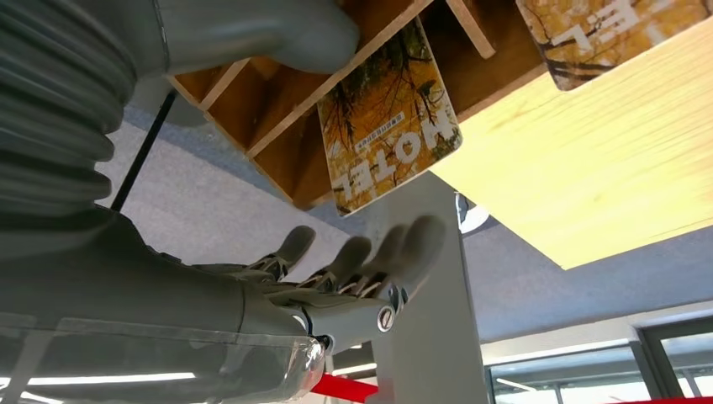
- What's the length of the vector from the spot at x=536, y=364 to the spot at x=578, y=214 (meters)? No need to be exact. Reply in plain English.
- About 3.7 m, straight-line.
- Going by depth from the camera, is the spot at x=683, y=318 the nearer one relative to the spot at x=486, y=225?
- No.
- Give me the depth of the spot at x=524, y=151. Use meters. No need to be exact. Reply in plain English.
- Roughly 0.3 m from the viewpoint.
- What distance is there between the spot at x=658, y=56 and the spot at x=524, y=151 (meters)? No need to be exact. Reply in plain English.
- Looks like 0.1 m.
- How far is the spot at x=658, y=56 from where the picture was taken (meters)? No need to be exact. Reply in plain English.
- It's about 0.2 m away.
